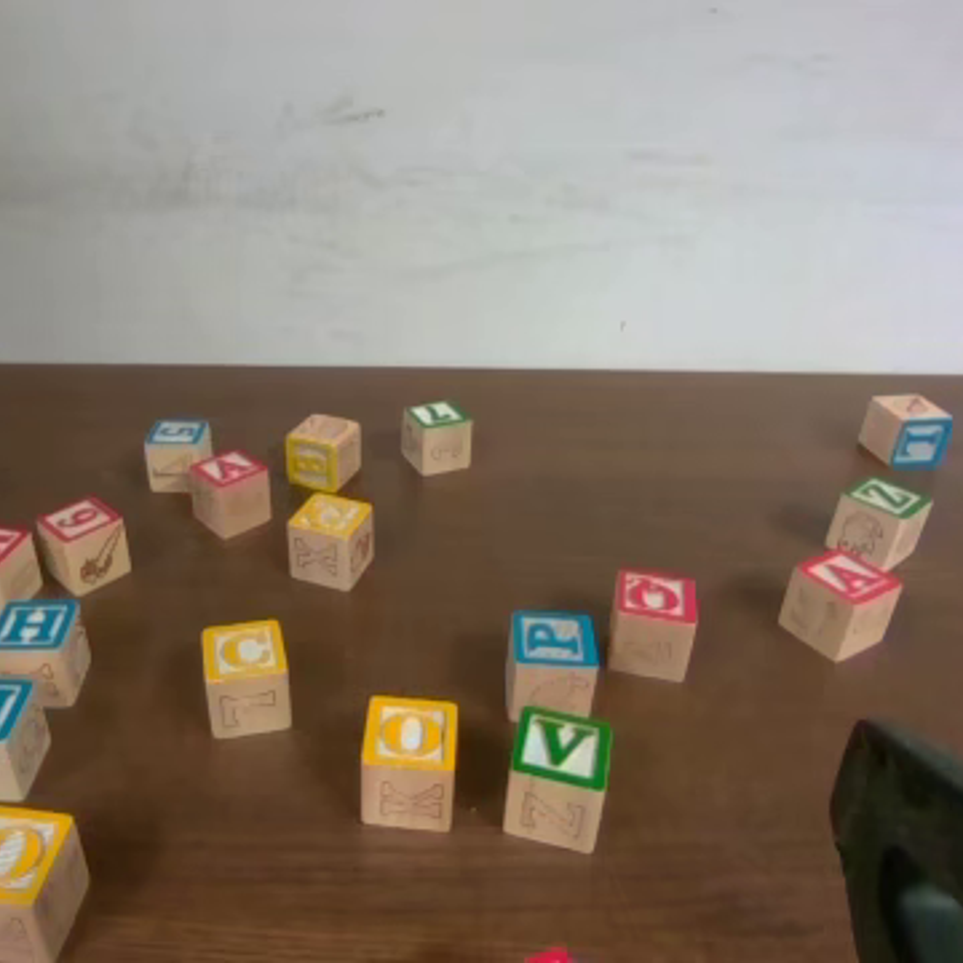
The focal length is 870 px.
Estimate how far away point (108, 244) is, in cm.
59.5
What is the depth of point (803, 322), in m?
0.593
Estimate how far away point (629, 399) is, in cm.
57.8
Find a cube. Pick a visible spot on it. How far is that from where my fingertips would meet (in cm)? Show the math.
Where the fingertips would meet: at (345, 791), depth ≈ 9.5 cm
Cube: at (563, 744), depth ≈ 28.1 cm
Forward = object depth - fingertip depth = 28.1 - 9.5 = 18.6 cm
Right of the fingertips ≈ 6.9 cm
Down from the fingertips ≈ 5.1 cm
Straight-line distance = √(forward² + right² + down²) = √(18.6² + 6.9² + 5.1²) = 20.5 cm
